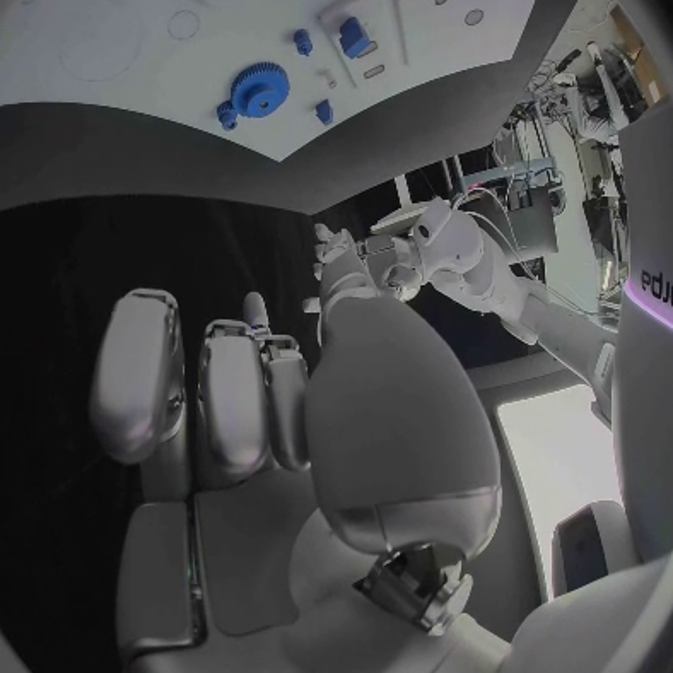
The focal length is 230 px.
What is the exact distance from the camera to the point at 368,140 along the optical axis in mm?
372

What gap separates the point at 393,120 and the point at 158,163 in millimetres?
366

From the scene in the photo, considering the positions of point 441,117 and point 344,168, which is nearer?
point 441,117

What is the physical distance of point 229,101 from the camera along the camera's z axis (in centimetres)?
17.0

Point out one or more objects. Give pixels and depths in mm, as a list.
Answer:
- gear [258, 91]: 162 mm

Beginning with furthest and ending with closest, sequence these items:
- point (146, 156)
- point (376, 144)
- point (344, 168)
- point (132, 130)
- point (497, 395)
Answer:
point (497, 395), point (344, 168), point (376, 144), point (146, 156), point (132, 130)

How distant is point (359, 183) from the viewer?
1.967 feet

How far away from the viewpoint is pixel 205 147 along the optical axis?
0.225 metres

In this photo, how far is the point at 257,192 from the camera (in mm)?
421

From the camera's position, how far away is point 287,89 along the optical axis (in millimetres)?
178

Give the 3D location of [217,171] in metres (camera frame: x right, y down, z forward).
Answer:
(-0.181, -0.207, 0.290)

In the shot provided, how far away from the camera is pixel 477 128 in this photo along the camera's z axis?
0.394 m

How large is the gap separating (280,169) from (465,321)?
112.43 inches

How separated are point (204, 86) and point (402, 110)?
0.298 m

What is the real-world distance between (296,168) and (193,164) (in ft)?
0.667

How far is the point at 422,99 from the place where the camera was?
275 mm

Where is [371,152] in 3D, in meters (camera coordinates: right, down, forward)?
(0.081, -0.312, 0.429)

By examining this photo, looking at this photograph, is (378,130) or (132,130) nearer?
(132,130)
